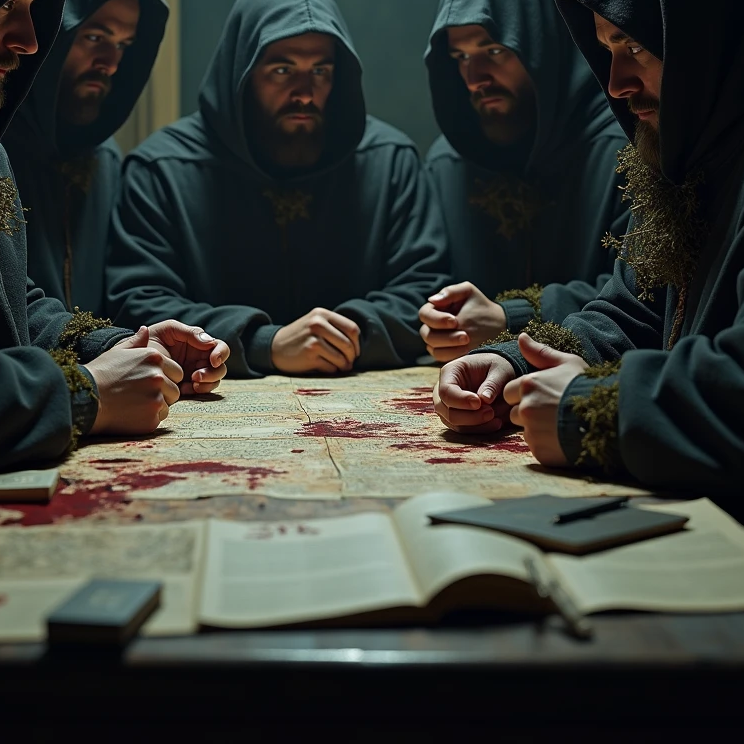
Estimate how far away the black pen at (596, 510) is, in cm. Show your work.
Opposite edges: (554, 516), (628, 500)
True size across the line of sight ≈ 11.8 cm
Size in pixels = √((628 - 554)² + (516 - 500)²) = 76 px
Focal length ≈ 1130 px
Depth = focal length · true size / size in pixels = 1130 · 11.8 / 76 = 175.4 cm
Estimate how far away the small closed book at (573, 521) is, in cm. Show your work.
Opposite edges: (429, 517), (685, 526)
True size across the line of sight ≈ 38.0 cm
Size in pixels = √((685 - 429)² + (526 - 517)²) = 256 px
Depth = focal length · true size / size in pixels = 1130 · 38.0 / 256 = 167.7 cm
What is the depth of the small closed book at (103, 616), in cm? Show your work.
Opposite edges: (49, 613), (150, 616)
True size across the line of sight ≈ 11.9 cm
Size in pixels = √((150 - 49)² + (616 - 613)²) = 101 px
Depth = focal length · true size / size in pixels = 1130 · 11.9 / 101 = 133.1 cm
